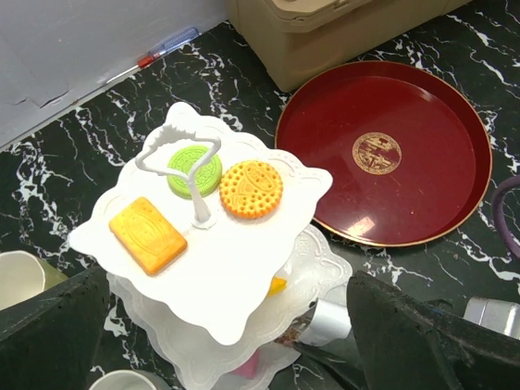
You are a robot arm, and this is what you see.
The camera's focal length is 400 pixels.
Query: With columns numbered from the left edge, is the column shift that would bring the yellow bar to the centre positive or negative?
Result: Positive
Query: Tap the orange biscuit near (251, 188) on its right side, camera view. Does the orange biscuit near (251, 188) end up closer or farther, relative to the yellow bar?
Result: Closer
